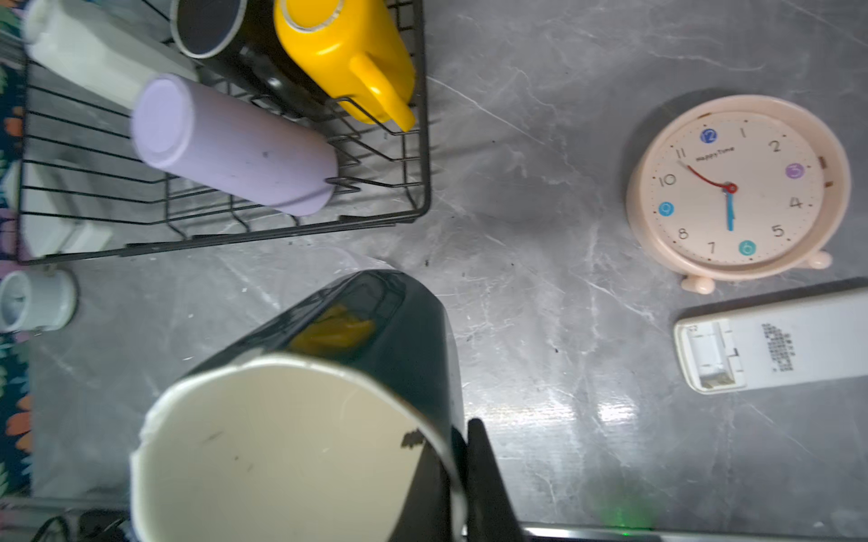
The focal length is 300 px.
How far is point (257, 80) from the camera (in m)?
0.263
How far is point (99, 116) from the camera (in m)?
0.467
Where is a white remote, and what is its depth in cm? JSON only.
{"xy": [797, 341], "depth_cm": 21.8}
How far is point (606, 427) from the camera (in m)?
0.264
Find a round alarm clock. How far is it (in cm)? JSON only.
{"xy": [739, 189], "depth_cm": 22.0}
